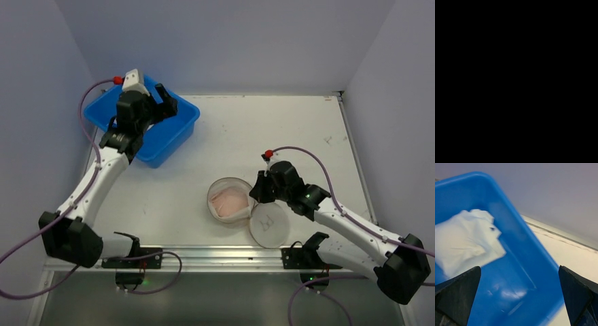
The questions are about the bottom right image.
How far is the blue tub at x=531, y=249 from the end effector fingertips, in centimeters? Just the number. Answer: 20.1
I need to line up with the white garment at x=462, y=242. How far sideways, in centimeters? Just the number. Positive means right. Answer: -15.8
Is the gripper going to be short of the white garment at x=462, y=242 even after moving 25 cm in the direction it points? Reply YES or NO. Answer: NO
